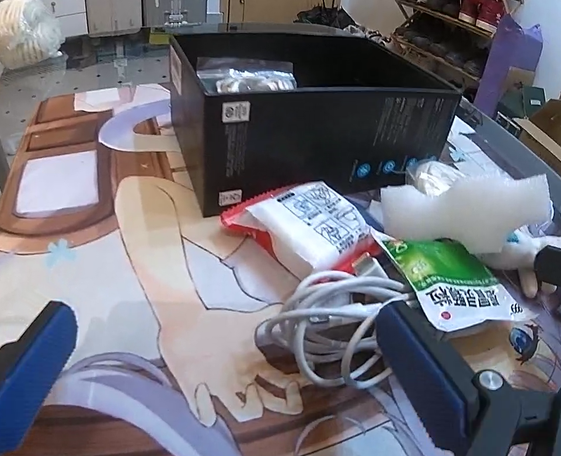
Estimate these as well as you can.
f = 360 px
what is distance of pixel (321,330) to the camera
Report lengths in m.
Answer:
That's 0.140 m.
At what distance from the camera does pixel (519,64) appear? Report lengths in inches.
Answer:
About 44.2 in.
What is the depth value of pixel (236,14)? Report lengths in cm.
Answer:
Roughly 217.0 cm from the viewpoint.
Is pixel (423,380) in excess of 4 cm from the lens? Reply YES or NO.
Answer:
YES.
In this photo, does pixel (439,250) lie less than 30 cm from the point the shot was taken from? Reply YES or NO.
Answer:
YES.
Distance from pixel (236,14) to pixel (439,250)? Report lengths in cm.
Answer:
Around 252.2 cm, point to point.
